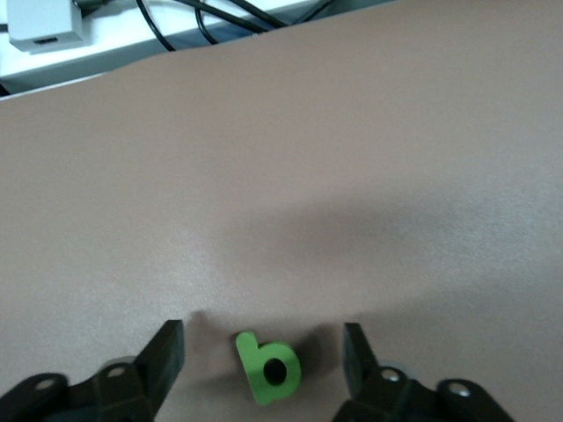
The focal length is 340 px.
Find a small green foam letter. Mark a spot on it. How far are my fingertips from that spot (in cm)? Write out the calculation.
Where the fingertips would meet: pixel (262, 343), depth ≈ 16.4 cm
Small green foam letter: pixel (273, 368), depth ≈ 16.0 cm
Ahead = object depth − fingertip depth = 16.0 − 16.4 = -0.4 cm
Right of the fingertips ≈ 0.5 cm
Down from the fingertips ≈ 1.0 cm
Straight-line distance = √(ahead² + right² + down²) = √((-0.4)² + 0.5² + 1.0²) = 1.2 cm
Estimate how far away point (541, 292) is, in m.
0.16
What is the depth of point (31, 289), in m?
0.17
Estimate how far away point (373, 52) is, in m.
0.19
